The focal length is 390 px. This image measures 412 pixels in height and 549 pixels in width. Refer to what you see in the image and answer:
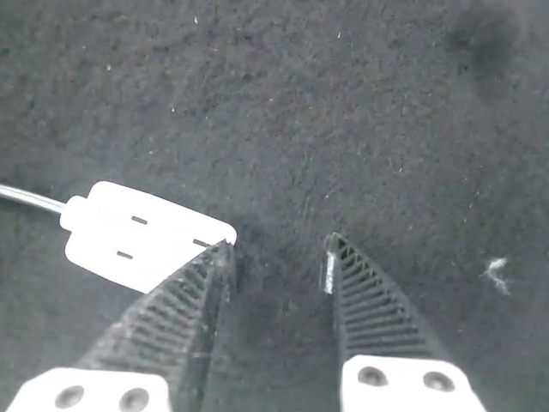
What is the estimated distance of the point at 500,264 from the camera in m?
0.155

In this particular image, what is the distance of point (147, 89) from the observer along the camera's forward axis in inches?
5.93

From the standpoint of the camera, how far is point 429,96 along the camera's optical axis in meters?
0.161

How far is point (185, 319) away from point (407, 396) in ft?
0.164

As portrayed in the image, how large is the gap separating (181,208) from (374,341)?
0.280 feet

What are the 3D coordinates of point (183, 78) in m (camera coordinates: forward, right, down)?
(0.152, -0.034, -0.048)

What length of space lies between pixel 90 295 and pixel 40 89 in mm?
79

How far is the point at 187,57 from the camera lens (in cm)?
15.4

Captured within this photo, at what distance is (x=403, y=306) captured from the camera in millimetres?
97

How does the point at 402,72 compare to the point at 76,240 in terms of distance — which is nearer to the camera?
the point at 76,240

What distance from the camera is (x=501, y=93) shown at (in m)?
0.164

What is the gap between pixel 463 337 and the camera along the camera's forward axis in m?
0.150

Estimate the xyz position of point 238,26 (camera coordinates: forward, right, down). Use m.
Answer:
(0.157, -0.013, -0.070)

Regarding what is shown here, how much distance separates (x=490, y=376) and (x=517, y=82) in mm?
120

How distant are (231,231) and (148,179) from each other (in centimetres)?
3.7

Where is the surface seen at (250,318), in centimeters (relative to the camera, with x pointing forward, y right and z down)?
(14.4, -0.7, 4.3)

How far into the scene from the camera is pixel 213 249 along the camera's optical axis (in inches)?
4.75

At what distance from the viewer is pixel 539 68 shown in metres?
0.167

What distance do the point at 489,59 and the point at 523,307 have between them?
0.103 m
